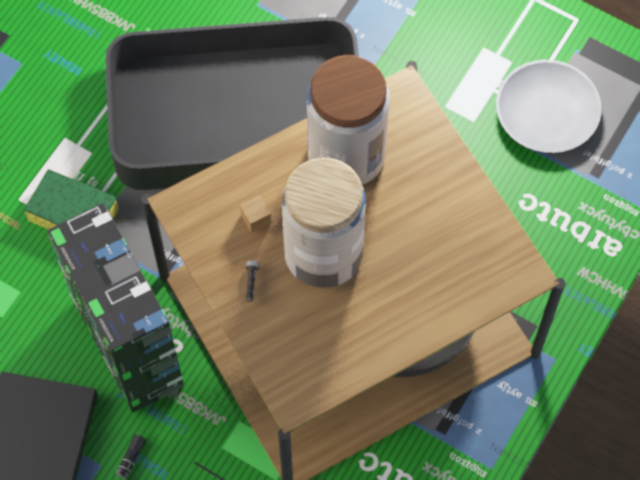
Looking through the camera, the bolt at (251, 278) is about 5.6 ft away.
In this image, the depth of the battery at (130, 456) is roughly 6.1 ft.
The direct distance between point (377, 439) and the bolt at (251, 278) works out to 0.9 ft.
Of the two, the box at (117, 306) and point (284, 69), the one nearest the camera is the box at (117, 306).
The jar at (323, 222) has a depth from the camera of 5.2 ft.
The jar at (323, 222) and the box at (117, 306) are 0.9 ft apart.
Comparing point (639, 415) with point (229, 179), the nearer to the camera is point (229, 179).
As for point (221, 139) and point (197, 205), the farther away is point (221, 139).
